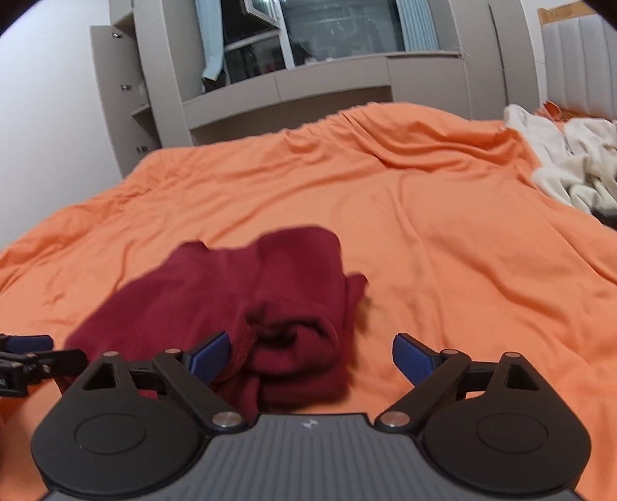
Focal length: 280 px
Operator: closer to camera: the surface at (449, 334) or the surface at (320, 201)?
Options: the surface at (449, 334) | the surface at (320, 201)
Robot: the surface at (449, 334)
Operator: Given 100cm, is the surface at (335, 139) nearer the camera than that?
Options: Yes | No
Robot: Yes
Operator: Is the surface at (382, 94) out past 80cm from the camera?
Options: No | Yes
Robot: Yes
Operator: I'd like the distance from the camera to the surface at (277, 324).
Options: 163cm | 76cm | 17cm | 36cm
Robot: 17cm
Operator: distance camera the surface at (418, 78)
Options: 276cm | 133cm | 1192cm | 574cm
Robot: 133cm
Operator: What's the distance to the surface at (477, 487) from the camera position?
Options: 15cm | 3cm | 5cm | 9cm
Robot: 3cm
